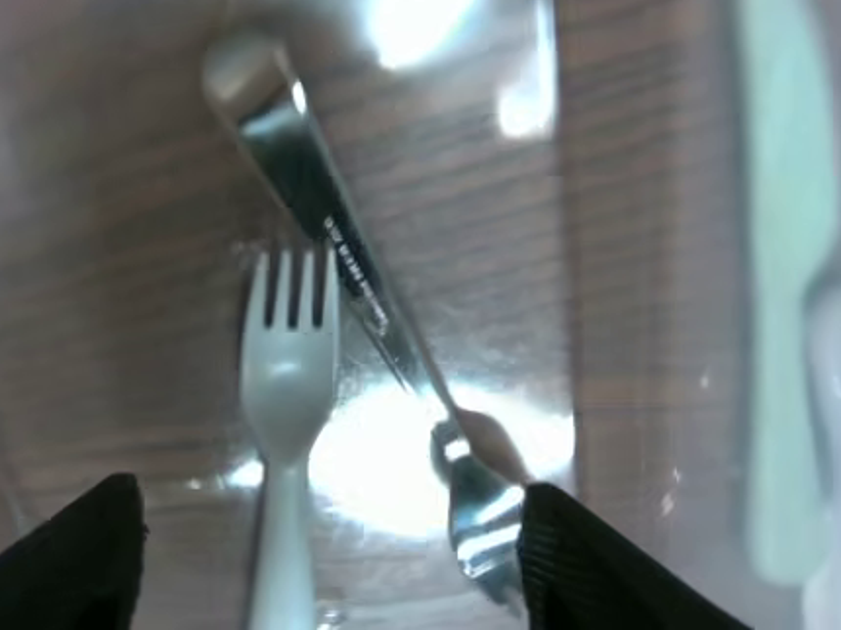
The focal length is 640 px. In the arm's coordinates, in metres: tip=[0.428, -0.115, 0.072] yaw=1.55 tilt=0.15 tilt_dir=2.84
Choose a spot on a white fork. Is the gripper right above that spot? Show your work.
White fork: at (290, 347)
Going straight down, the gripper lands at: (319, 321)
Offset right in the image ≈ -0.008 m
Offset up in the image ≈ -0.006 m
Image right, in the arm's axes = (cos(yaw), sin(yaw)) = (cos(1.55), sin(1.55)) = (0.021, 1.000)
Image up, in the arm's axes = (-sin(yaw), cos(yaw)) = (-1.000, 0.021)
Move = offset right · image right + offset up · image up = -0.008 · (0.021, 1.000) + (-0.006) · (-1.000, 0.021) = (0.006, -0.008) m
New position = tip + move = (0.428, -0.115) + (0.006, -0.008) = (0.434, -0.123) m
Length of the move = √(0.006² + (-0.008)²) = 0.010 m
Lined up (within 0.02 m)? 0.010 < 0.02, so yes
